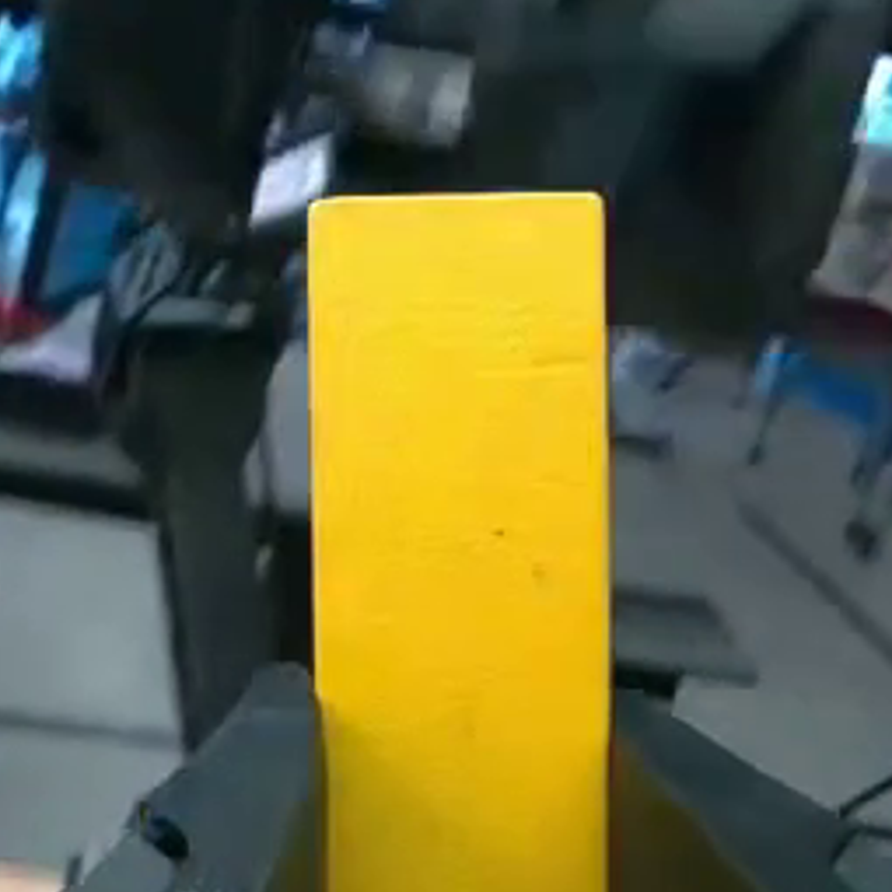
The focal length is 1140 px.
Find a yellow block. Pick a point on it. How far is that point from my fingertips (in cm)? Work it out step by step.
Where the fingertips would meet: at (478, 745), depth ≈ 11.0 cm
Yellow block: at (459, 487), depth ≈ 9.2 cm
Forward = object depth - fingertip depth = 9.2 - 11.0 = -1.8 cm
Right of the fingertips ≈ -0.3 cm
Down from the fingertips ≈ -2.4 cm
Total distance = √(forward² + right² + down²) = √((-1.8)² + (-0.3)² + (-2.4)²) = 3.0 cm
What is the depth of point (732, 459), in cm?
523.8
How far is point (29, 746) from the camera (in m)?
2.310
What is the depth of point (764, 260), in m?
0.169
